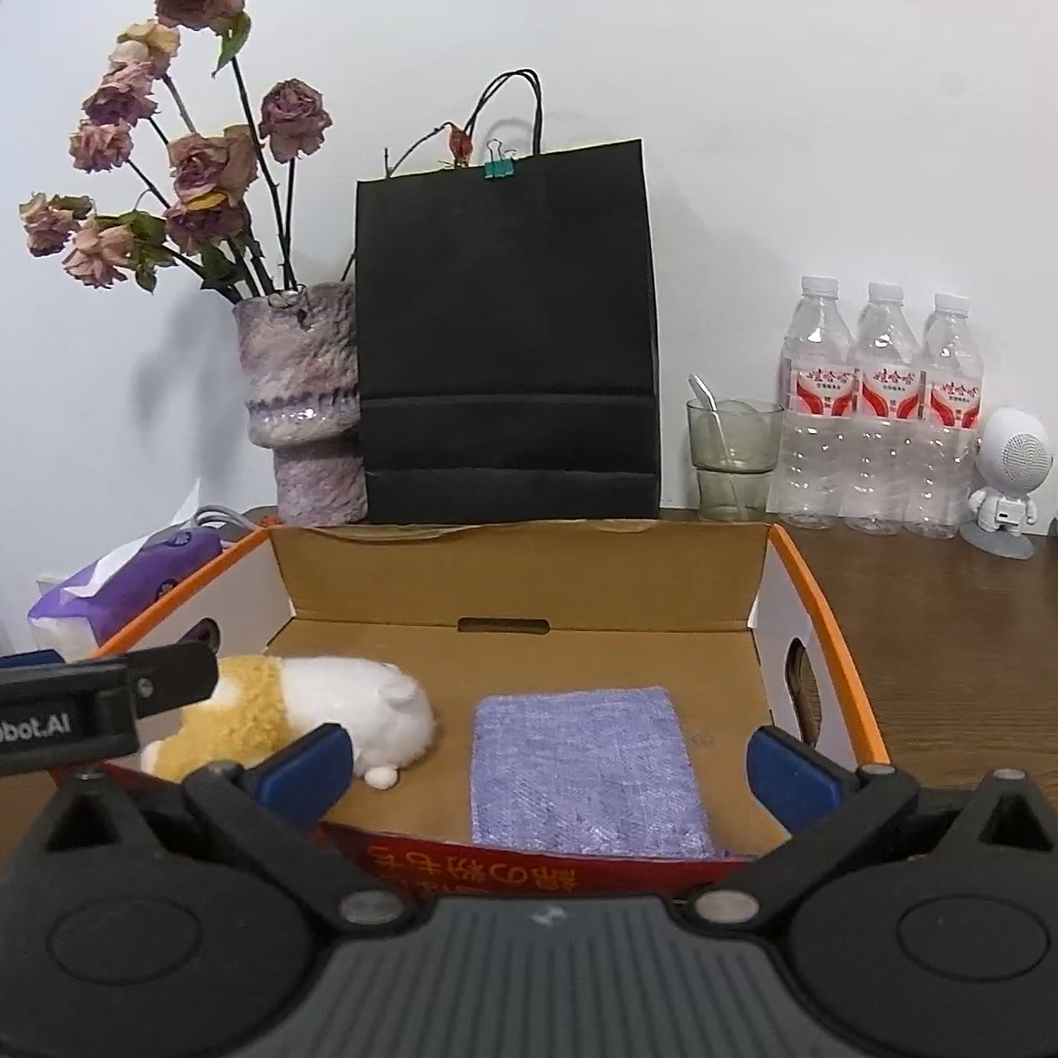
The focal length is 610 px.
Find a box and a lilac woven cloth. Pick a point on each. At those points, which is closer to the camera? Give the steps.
Box: at (714, 615), depth: about 35.4 cm
Lilac woven cloth: at (583, 773), depth: about 24.8 cm
Depths: 24.8 < 35.4
Closer: lilac woven cloth
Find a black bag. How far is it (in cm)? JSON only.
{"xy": [506, 313], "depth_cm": 44.0}
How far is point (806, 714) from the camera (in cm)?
24.3
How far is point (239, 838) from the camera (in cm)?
6.5
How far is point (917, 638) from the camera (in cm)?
34.2
